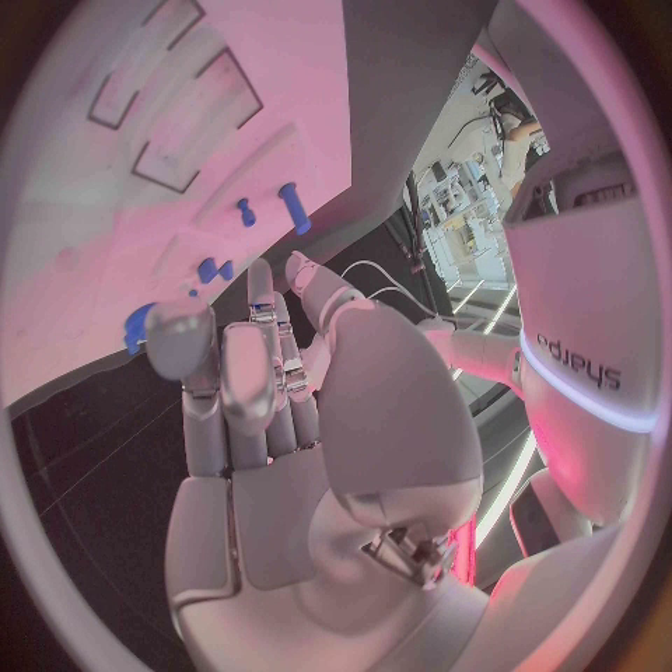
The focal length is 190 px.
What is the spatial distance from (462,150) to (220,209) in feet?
9.14

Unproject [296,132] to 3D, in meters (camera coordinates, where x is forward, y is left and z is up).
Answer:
(0.119, 0.027, 0.133)

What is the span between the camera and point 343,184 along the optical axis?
24.5 cm

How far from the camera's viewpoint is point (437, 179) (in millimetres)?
2146

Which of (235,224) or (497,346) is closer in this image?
(235,224)

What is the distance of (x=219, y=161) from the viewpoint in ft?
0.32

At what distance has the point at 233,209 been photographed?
151 millimetres

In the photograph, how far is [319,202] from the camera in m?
0.25

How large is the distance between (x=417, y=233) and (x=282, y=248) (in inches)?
21.76

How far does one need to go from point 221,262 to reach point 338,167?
176mm

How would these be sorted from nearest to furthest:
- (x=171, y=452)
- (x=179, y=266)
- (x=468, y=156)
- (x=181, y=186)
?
(x=181, y=186) → (x=179, y=266) → (x=171, y=452) → (x=468, y=156)

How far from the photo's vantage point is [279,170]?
0.481 ft

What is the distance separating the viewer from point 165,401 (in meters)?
0.60

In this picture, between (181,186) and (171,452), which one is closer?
(181,186)

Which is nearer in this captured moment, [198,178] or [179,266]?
[198,178]

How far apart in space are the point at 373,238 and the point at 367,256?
0.203 ft

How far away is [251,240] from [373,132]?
0.610 ft

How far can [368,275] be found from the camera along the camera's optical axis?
703mm

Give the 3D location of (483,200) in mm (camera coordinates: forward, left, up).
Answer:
(2075, -2403, 1680)

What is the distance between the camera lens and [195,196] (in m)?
0.11

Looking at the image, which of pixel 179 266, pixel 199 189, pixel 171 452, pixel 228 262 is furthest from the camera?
pixel 171 452

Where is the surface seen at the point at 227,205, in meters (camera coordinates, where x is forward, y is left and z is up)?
(0.142, 0.093, 0.095)

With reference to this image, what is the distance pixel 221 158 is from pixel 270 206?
3.64 inches
